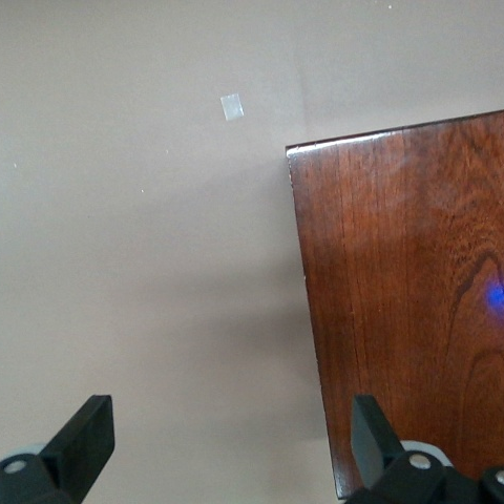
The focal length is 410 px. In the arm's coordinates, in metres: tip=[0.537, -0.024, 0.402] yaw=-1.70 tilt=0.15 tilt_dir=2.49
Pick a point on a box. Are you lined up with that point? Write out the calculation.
Box: at (443, 295)
Where the gripper would land: (272, 237)
Gap right in the image ≈ 0.155 m
Gap up in the image ≈ -0.016 m
Image right, in the arm's axes = (cos(yaw), sin(yaw)) = (cos(-1.70), sin(-1.70)) = (-0.129, -0.992)
Image up, in the arm's axes = (-sin(yaw), cos(yaw)) = (0.992, -0.129)
Move = gap right × image right + gap up × image up = 0.155 × (-0.129, -0.992) + (-0.016) × (0.992, -0.129) = (-0.036, -0.152) m
Goal = tip + move = (0.537, -0.024) + (-0.036, -0.152) = (0.501, -0.176) m
Distance to move = √((-0.036)² + (-0.152)²) = 0.156 m
Lined up (within 0.02 m)? 0.156 ≥ 0.02, so no
